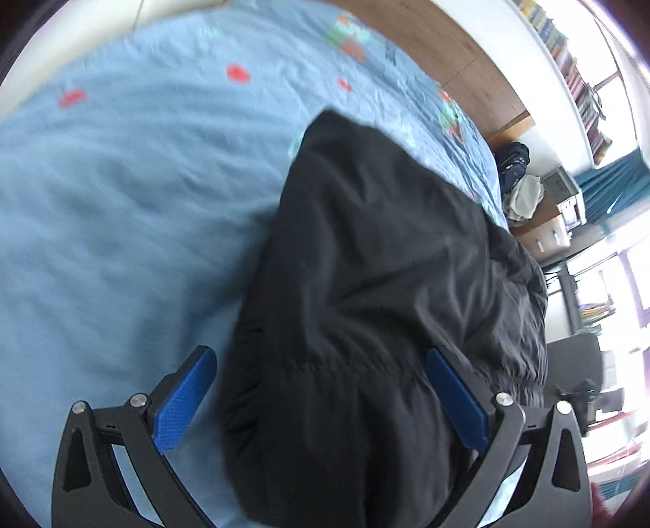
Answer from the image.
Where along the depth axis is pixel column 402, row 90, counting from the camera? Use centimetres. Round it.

Somewhere near 70 centimetres.

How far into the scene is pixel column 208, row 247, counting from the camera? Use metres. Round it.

Its depth is about 0.18 metres.

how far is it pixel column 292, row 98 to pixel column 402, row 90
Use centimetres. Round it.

~64 centimetres

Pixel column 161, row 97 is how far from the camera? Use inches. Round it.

The depth is 8 inches.

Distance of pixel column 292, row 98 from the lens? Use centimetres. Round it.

The depth is 32 centimetres.

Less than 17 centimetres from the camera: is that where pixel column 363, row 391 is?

yes

